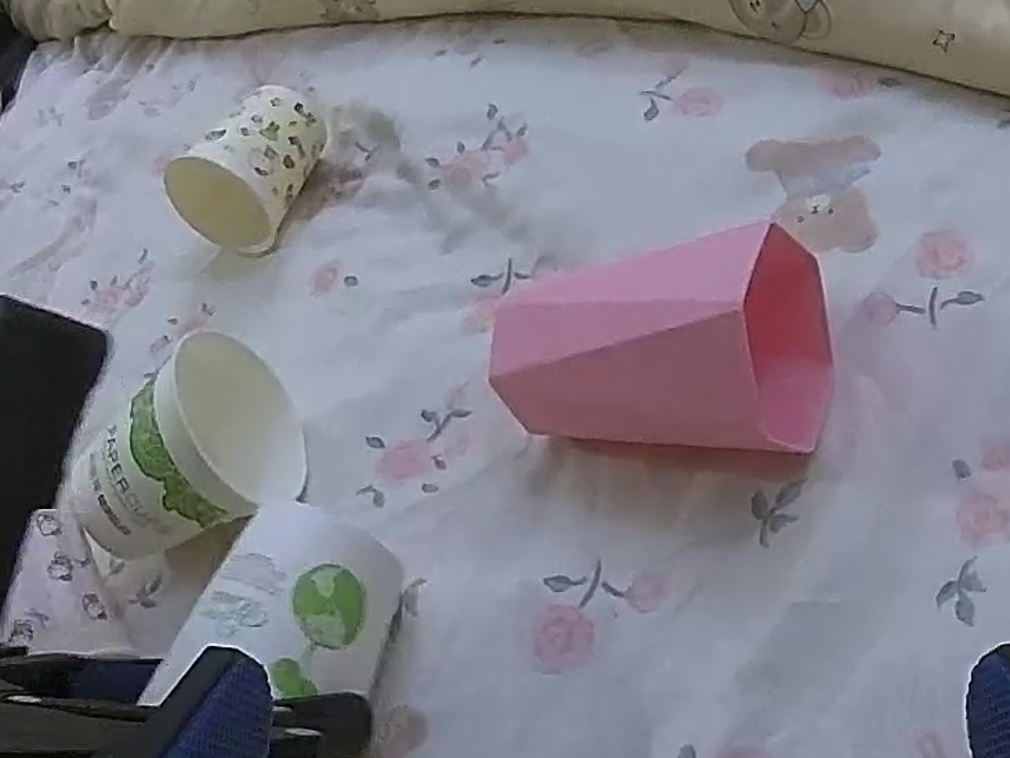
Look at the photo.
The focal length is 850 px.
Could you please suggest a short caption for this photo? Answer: Assorted cups on a floral sheet
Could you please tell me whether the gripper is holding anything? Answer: The gripper looks open and doesn't seem to be holding anything, though its left finger overlaps a white cup in the view.
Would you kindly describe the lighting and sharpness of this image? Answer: The lighting is soft and rather dim, and the image is slightly soft in detail.
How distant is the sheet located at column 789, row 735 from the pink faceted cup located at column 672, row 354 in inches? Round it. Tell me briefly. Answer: Just about 4 inches.
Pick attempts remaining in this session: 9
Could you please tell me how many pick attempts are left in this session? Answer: 9 pick attempts
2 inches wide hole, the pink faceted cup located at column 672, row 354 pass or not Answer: nope
